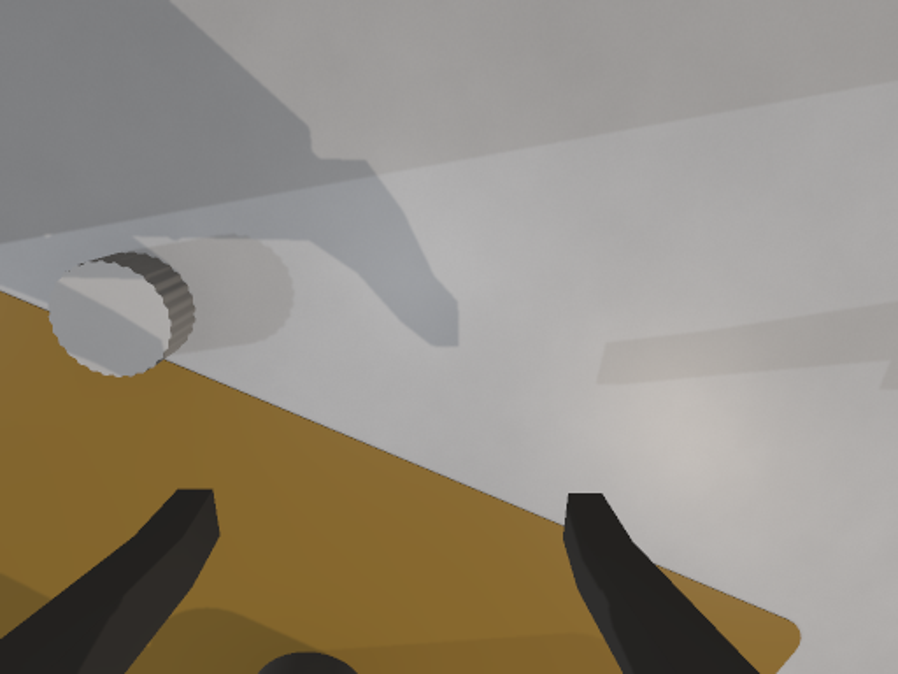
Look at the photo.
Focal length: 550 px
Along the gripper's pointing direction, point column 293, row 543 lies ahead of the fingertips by five centimetres.
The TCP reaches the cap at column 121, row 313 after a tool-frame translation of eight centimetres to the left, four centimetres up and four centimetres forward.
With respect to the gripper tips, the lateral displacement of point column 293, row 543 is four centimetres to the left.
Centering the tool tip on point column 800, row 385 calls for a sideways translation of thirteen centimetres to the right.
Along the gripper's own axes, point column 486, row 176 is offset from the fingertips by three centimetres to the right, seven centimetres up and six centimetres forward.
